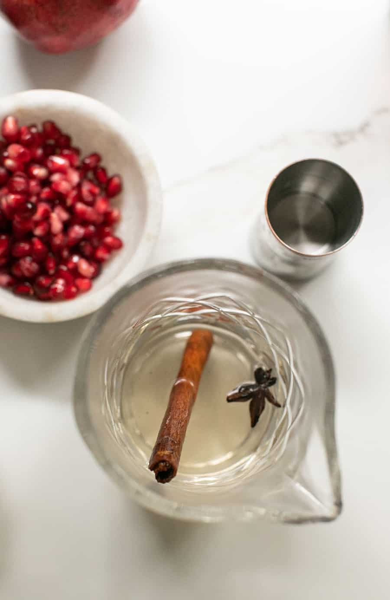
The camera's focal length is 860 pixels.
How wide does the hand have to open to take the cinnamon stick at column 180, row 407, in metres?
My estimate is 0.010 metres.
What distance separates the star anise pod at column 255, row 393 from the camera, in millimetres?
378 millimetres from the camera.
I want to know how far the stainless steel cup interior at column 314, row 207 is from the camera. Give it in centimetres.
44.6 centimetres or so.
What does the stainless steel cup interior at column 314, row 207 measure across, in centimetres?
About 4.8 centimetres.
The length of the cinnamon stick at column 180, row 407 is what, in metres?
Approximately 0.065 metres.
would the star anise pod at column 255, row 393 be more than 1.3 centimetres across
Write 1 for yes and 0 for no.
1
